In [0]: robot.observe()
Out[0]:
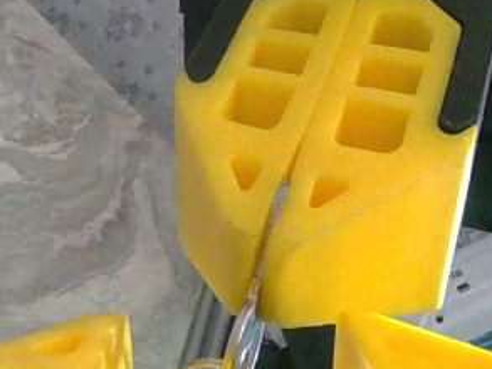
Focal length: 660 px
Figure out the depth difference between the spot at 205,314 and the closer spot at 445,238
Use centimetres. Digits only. 49.7
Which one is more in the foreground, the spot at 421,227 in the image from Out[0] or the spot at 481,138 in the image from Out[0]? spot at 421,227 in the image from Out[0]
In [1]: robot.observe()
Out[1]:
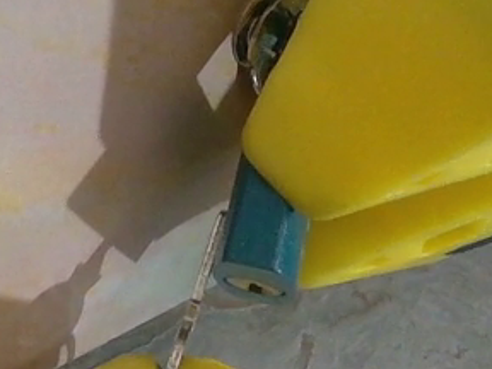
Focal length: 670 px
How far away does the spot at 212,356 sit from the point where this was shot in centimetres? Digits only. 25.1
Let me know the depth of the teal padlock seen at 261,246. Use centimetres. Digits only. 8.5
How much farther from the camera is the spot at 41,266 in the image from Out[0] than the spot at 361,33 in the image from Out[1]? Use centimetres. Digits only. 40.3
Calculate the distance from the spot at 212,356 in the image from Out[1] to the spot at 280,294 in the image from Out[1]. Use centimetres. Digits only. 16.6
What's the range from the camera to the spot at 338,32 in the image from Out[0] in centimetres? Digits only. 11.7
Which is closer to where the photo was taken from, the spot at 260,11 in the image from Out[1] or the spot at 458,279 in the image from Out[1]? spot at 260,11 in the image from Out[1]
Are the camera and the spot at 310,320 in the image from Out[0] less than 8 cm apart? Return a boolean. False
